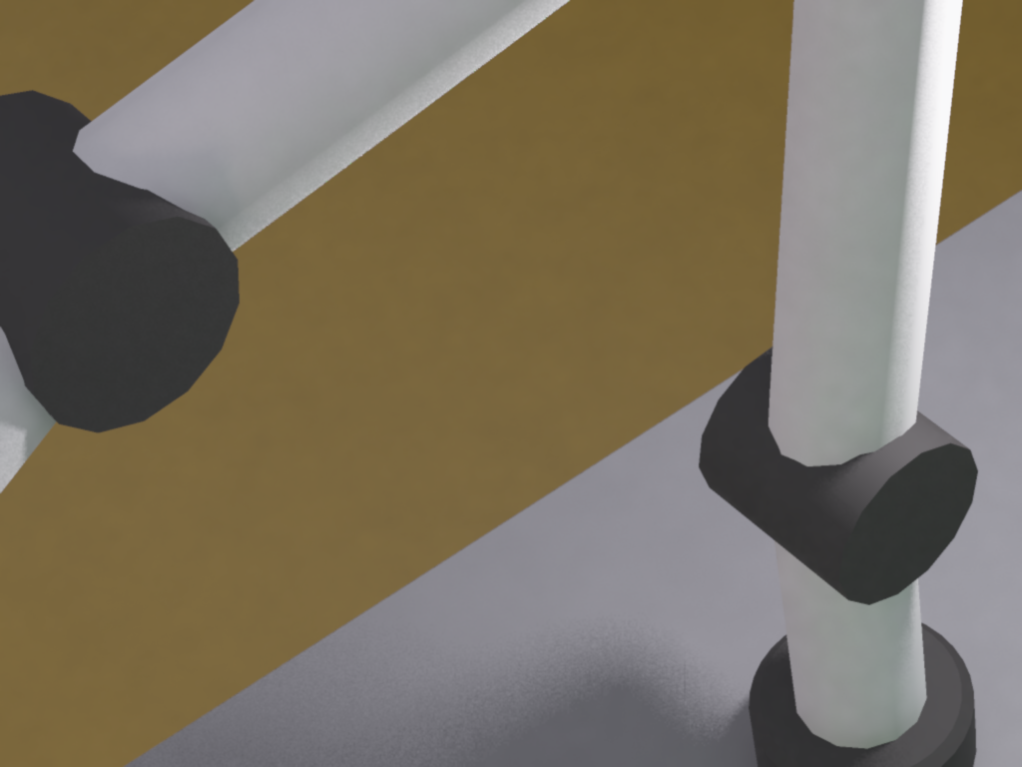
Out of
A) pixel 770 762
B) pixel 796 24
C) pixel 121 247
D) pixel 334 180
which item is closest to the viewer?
pixel 121 247

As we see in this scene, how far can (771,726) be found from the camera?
3.161 feet

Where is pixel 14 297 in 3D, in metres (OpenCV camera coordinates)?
(-0.113, -0.020, 0.648)

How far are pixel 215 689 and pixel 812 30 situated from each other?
1.35 m

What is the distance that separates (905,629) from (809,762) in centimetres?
6.6

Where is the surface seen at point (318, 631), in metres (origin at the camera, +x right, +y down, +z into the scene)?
(-0.138, 0.179, 2.054)

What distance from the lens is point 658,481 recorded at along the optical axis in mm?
1086

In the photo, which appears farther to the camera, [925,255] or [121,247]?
[925,255]

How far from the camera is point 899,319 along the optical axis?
0.81 meters

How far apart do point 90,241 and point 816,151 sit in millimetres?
223

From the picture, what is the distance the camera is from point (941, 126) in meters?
0.77

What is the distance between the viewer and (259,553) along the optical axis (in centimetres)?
210.9

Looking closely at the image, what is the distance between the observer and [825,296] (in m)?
0.80

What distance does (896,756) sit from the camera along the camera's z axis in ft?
3.11

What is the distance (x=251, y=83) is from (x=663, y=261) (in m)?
1.59

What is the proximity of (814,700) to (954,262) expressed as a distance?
0.26 metres

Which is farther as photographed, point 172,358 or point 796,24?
point 796,24

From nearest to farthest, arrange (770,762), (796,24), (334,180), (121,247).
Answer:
(121,247), (796,24), (770,762), (334,180)

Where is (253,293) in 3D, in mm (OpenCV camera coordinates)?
(-207, -72, 2288)

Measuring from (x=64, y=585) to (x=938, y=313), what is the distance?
1130 mm

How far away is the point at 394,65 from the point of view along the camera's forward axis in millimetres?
665

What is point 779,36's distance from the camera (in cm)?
239.2

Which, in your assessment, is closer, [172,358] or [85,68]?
[172,358]
